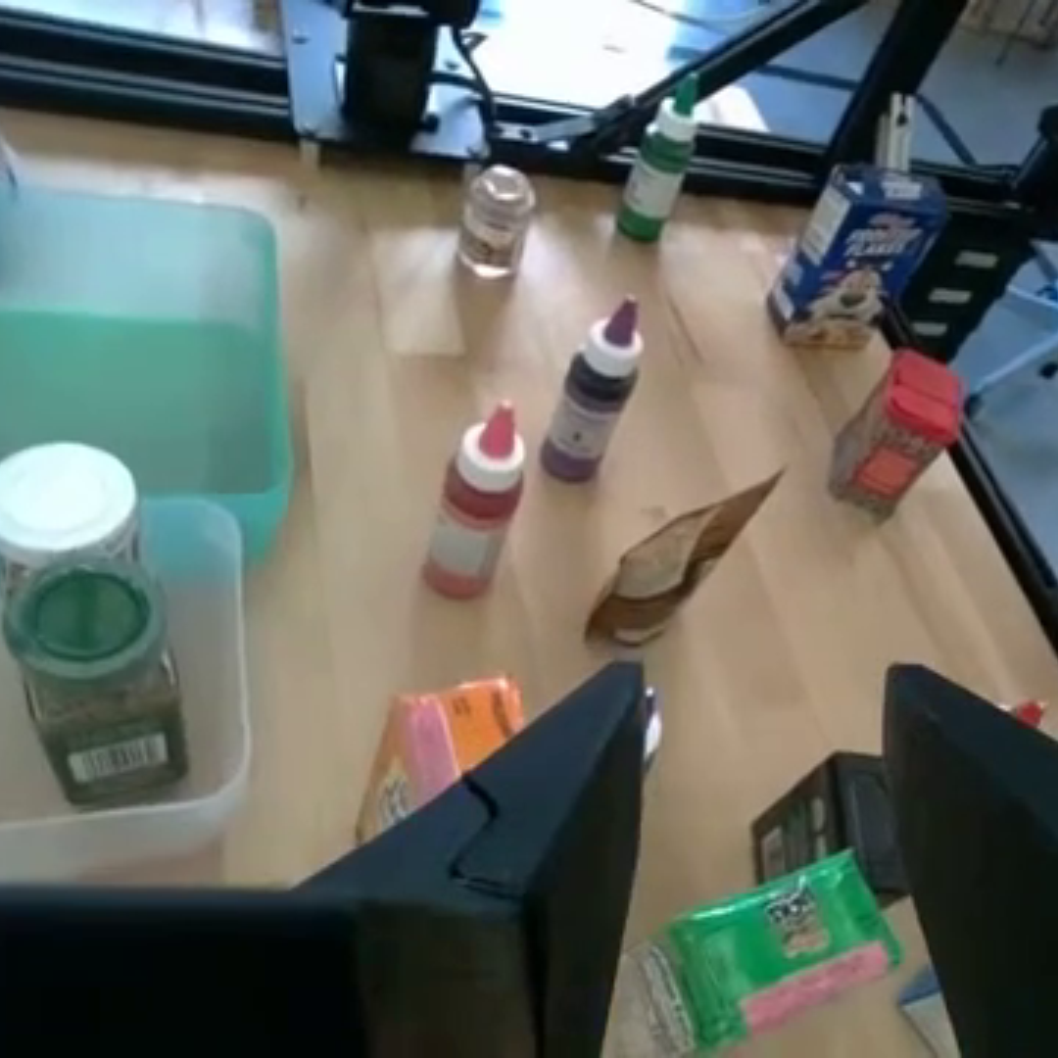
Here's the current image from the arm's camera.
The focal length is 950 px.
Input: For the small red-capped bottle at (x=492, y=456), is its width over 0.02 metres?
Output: Yes.
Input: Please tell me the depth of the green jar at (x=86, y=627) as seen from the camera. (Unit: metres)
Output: 0.289 metres from the camera.
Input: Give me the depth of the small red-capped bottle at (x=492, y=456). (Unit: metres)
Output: Estimated at 0.401 metres.
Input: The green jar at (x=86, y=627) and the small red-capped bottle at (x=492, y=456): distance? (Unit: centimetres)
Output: Roughly 16.4 centimetres.
